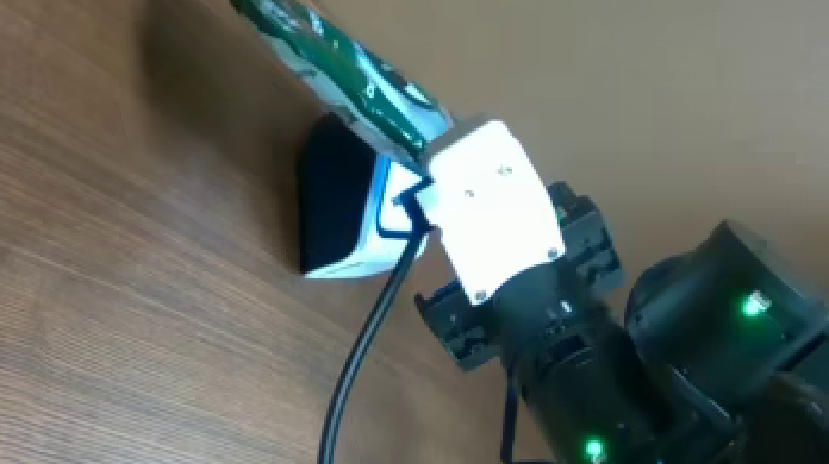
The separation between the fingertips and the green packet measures 0.300 m.
